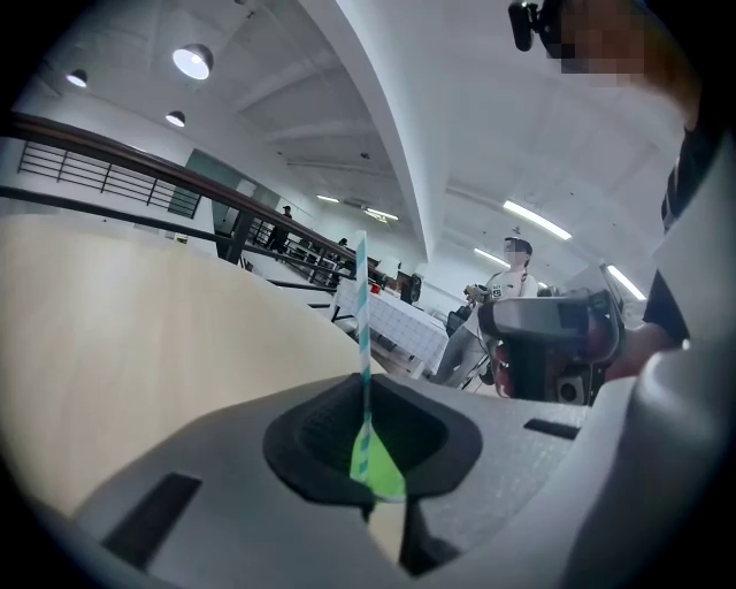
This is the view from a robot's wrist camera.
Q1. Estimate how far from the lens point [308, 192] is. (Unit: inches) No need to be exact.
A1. Roughly 249 in

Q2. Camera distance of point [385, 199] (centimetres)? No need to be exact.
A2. Roughly 549 cm

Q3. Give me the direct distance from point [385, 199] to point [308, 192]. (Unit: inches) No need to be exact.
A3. Roughly 128 in

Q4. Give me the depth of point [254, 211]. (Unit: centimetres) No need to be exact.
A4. Roughly 72 cm

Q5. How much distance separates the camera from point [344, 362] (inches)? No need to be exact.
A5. Roughly 13 in

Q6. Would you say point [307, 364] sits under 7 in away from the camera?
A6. No

